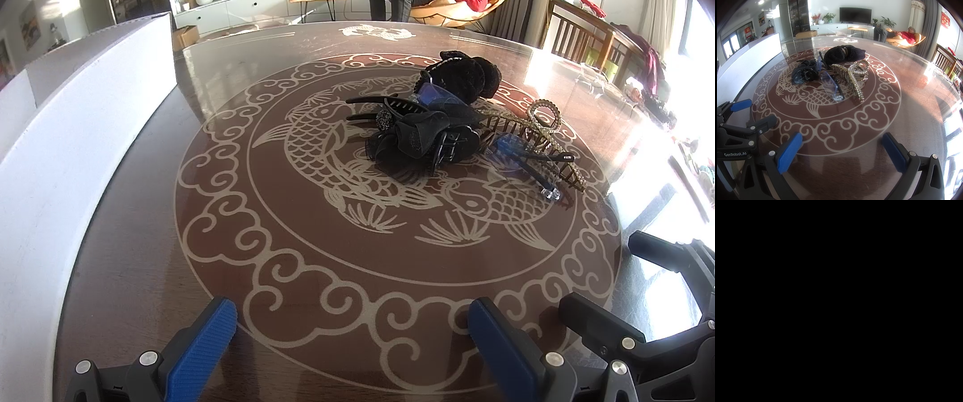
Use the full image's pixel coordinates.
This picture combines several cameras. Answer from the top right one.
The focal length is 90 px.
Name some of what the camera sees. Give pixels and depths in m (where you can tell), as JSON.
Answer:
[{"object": "black fuzzy scrunchie", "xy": [844, 53], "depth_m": 0.188}, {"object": "white box", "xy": [747, 52]}]

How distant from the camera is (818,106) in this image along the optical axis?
0.463 feet

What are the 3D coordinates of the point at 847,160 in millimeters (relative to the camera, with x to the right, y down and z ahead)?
(6, 63, 97)

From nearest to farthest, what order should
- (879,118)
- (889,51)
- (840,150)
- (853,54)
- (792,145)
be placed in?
1. (792,145)
2. (840,150)
3. (879,118)
4. (853,54)
5. (889,51)

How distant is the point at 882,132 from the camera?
11.5 centimetres

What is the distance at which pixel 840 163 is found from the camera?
0.094 m

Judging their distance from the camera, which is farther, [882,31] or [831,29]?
[831,29]

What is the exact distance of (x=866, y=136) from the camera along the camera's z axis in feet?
0.374

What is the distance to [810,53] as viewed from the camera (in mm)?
263

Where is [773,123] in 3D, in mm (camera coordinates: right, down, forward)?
(-100, 27, 111)

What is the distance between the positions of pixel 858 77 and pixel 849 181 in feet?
0.558

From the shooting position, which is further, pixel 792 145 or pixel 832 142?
pixel 832 142

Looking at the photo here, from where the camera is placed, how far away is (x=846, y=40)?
34.5cm

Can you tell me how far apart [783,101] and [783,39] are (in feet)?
15.178

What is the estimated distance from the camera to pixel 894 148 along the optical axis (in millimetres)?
75

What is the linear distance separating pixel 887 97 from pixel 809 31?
9.702 ft

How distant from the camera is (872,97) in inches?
5.98

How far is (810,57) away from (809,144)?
24.2 centimetres
